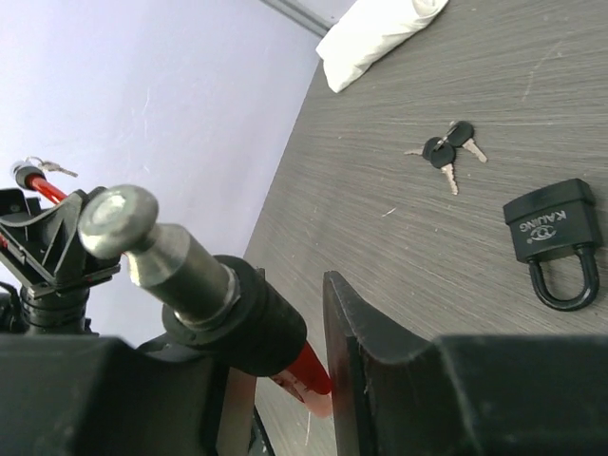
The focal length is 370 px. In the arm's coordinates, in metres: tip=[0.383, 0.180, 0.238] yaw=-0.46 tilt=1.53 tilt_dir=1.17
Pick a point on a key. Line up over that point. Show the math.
Key: at (461, 135)
Where the gripper would land: (570, 366)
Gap right in the image ≈ -0.005 m
Gap up in the image ≈ 0.234 m
Image right, in the arm's axes = (cos(yaw), sin(yaw)) = (cos(-0.46), sin(-0.46)) = (0.896, -0.444)
Image up, in the arm's axes = (-sin(yaw), cos(yaw)) = (0.444, 0.896)
Move = gap right × image right + gap up × image up = -0.005 × (0.896, -0.444) + 0.234 × (0.444, 0.896) = (0.099, 0.212) m
Goal = tip + move = (0.383, 0.180) + (0.099, 0.212) = (0.482, 0.392) m
Length of the move = √(0.099² + 0.212²) = 0.234 m
Lined up before the move (within 0.02 m)? 0.234 ≥ 0.02, so no
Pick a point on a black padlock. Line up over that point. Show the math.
Black padlock: at (552, 220)
Where the gripper would land: (570, 366)
Gap right in the image ≈ 0.038 m (as if seen from straight overhead; perspective puts the point's pixel left of the landing spot)
Gap up in the image ≈ 0.087 m
Image right, in the arm's axes = (cos(yaw), sin(yaw)) = (cos(-0.46), sin(-0.46)) = (0.896, -0.444)
Image up, in the arm's axes = (-sin(yaw), cos(yaw)) = (0.444, 0.896)
Move = gap right × image right + gap up × image up = 0.038 × (0.896, -0.444) + 0.087 × (0.444, 0.896) = (0.073, 0.061) m
Goal = tip + move = (0.383, 0.180) + (0.073, 0.061) = (0.456, 0.241) m
Length of the move = √(0.073² + 0.061²) = 0.095 m
Lined up before the move (within 0.02 m)? 0.095 ≥ 0.02, so no
